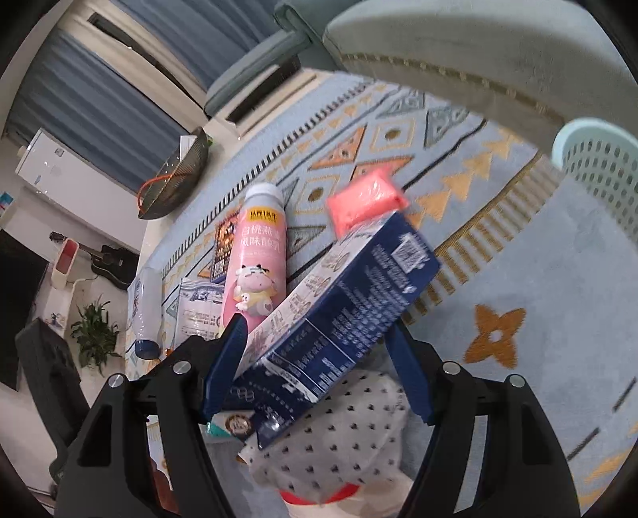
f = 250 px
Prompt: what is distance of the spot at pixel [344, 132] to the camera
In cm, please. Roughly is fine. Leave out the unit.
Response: 26

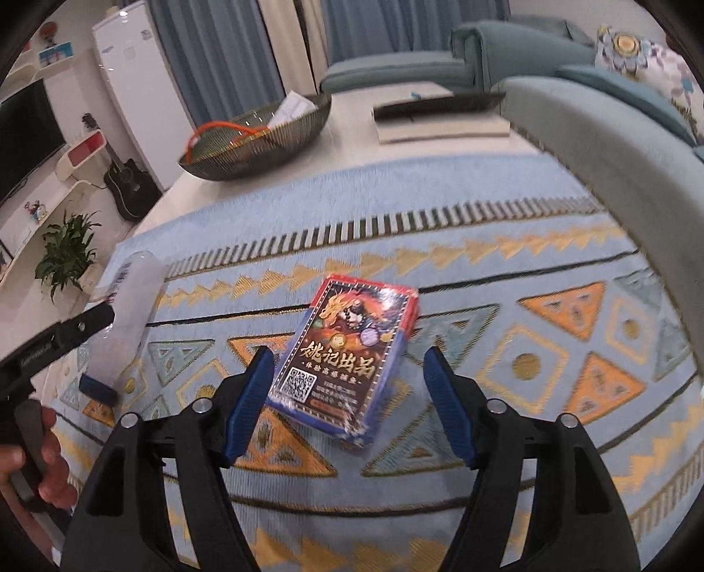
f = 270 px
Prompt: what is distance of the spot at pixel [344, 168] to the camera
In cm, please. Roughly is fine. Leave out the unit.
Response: 31

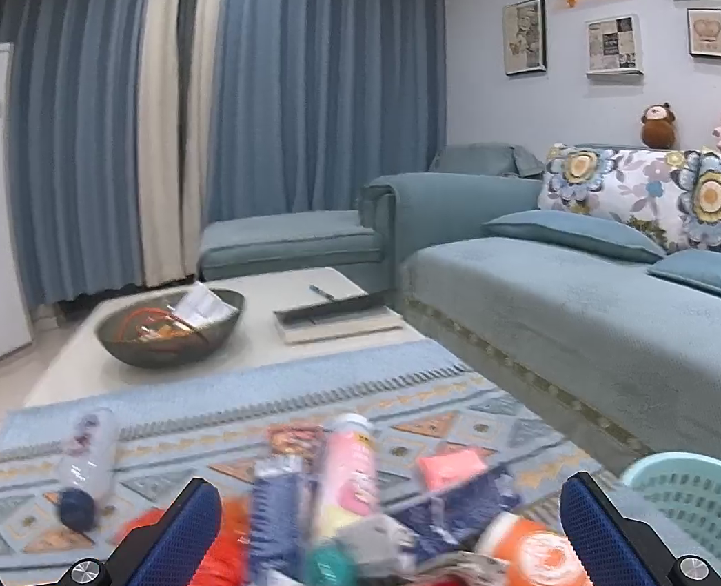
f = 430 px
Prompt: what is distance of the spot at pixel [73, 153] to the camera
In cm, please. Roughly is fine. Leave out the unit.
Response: 194

